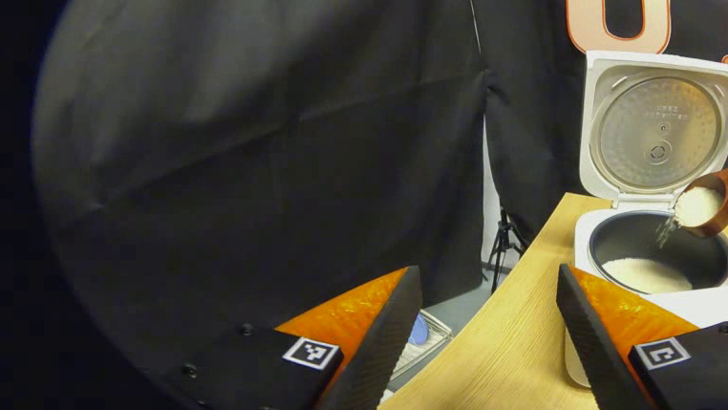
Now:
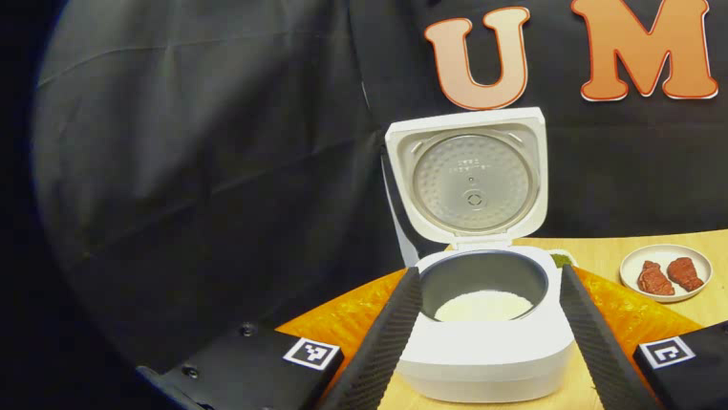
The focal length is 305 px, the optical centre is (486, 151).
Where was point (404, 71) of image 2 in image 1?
[522, 13]
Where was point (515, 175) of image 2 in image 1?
[705, 131]
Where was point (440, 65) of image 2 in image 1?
[572, 11]
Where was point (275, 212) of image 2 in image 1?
[371, 149]
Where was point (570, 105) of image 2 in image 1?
hidden
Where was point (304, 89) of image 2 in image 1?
[420, 15]
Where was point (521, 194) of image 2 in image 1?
[701, 153]
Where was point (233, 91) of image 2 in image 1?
[342, 2]
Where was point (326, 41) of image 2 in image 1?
out of view
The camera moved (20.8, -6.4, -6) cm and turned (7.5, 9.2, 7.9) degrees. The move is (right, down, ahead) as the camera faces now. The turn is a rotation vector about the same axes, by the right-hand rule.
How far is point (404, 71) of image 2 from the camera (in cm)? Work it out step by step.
Same point in image 1: (522, 13)
Lens distortion: too large to triangulate
Estimated depth ≈ 97.9 cm
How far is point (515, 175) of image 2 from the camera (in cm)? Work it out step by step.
Same point in image 1: (705, 131)
Lens distortion: too large to triangulate
Estimated depth ≈ 47.0 cm
